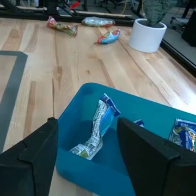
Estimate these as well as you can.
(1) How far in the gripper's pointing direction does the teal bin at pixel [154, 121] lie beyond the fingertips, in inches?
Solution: About 4.9 in
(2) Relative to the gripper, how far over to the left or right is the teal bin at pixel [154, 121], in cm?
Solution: 10.2 cm to the right
